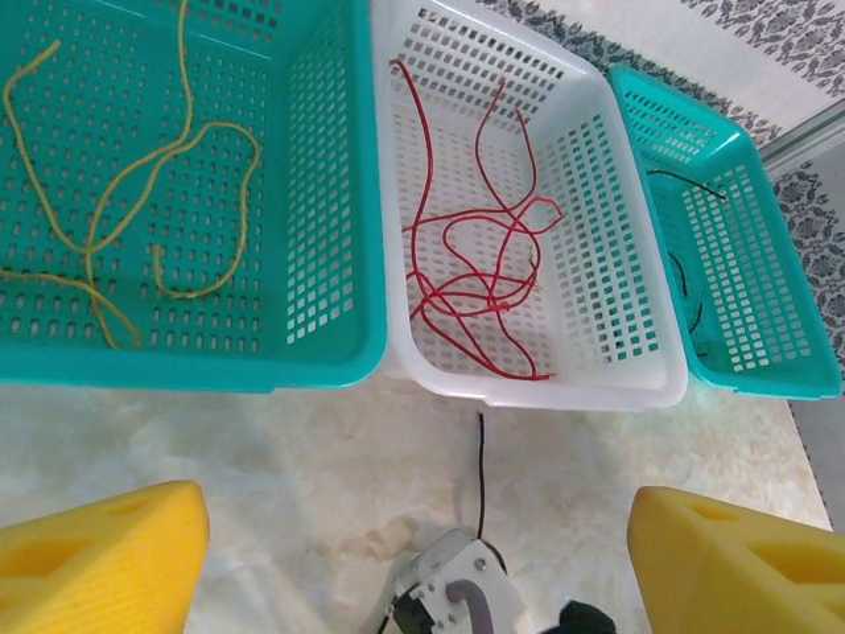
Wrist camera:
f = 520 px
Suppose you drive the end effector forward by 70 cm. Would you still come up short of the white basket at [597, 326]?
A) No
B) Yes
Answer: A) No
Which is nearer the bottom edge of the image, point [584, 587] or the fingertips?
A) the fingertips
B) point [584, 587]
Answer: B) point [584, 587]
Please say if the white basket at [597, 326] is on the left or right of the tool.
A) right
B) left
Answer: A) right
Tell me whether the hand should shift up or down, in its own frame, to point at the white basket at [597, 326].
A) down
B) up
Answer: A) down
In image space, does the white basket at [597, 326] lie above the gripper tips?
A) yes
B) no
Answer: A) yes
